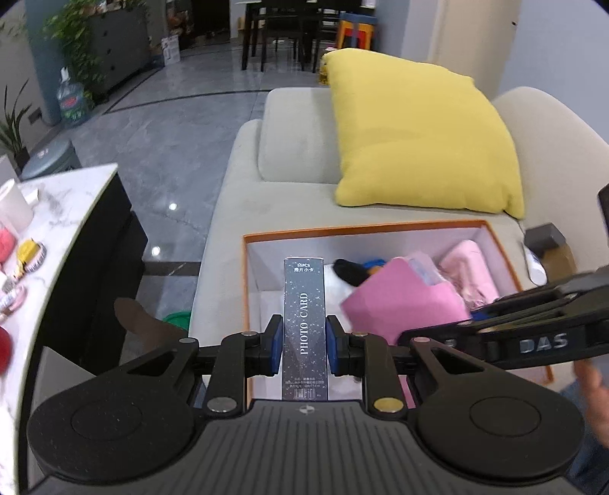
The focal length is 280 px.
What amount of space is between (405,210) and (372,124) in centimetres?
16.8

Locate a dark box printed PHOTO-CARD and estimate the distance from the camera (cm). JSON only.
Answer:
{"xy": [305, 316], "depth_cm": 14.1}

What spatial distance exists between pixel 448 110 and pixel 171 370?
0.596m

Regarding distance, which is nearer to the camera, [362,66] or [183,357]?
[183,357]

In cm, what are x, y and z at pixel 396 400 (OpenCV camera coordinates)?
(2.2, 3.6, 6.2)

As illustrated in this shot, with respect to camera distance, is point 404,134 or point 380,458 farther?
point 404,134

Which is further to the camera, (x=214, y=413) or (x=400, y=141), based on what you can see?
(x=400, y=141)

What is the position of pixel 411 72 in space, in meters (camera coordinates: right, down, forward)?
(0.211, -0.378, 0.462)

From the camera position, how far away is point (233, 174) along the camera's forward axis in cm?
54.7

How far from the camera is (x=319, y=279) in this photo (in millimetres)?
152

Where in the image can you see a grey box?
(544, 236)

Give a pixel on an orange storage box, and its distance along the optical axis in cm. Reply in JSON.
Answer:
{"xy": [365, 231], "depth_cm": 31.4}

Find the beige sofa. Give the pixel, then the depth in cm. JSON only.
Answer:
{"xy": [236, 190], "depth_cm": 52.0}

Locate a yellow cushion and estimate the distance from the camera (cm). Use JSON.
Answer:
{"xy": [419, 145], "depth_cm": 44.9}

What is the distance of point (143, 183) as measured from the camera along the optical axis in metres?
1.143

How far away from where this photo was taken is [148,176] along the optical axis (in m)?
1.175

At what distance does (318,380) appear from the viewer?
0.126 m

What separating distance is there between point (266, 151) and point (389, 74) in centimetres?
29.4

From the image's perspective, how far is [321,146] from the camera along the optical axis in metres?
0.532

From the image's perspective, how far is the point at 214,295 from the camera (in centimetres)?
38.9

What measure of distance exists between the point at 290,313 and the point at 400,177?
38.7 centimetres

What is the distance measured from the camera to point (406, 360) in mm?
92
